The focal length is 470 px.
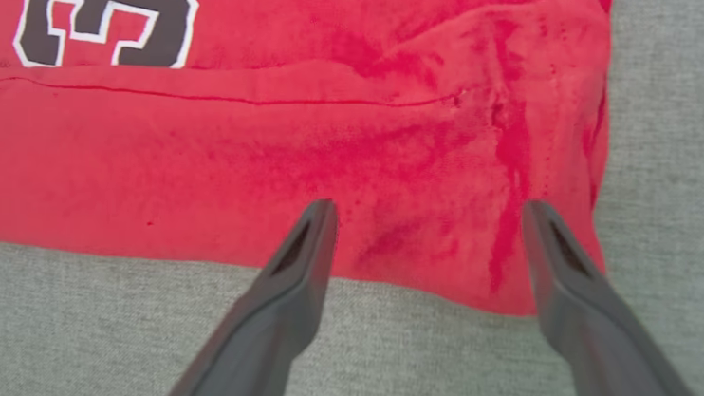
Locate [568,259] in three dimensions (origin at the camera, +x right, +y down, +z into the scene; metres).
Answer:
(0.042, 0.012, 0.085)

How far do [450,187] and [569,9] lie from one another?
6.3 cm

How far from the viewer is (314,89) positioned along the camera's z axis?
0.492 ft

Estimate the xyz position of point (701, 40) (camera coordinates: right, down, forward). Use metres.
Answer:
(0.105, -0.048, 0.126)

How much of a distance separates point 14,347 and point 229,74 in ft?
0.451

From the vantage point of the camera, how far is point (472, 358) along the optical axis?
140 millimetres

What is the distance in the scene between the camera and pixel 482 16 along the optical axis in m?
0.134

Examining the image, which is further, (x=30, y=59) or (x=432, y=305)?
(x=30, y=59)

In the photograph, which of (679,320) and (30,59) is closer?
(679,320)

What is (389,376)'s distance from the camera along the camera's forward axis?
148mm

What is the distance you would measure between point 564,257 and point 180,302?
135 millimetres

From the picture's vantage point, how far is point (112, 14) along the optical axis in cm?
18.8

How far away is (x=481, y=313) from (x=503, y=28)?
86mm

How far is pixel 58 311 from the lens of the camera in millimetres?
190

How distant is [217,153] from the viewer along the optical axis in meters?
0.164

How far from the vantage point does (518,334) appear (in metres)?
0.136

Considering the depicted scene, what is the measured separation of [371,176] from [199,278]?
71mm

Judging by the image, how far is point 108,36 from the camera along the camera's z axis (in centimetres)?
18.7

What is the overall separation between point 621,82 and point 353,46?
85 mm

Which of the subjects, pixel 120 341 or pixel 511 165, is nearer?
pixel 511 165

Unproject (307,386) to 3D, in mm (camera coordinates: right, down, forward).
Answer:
(-14, 62, 157)
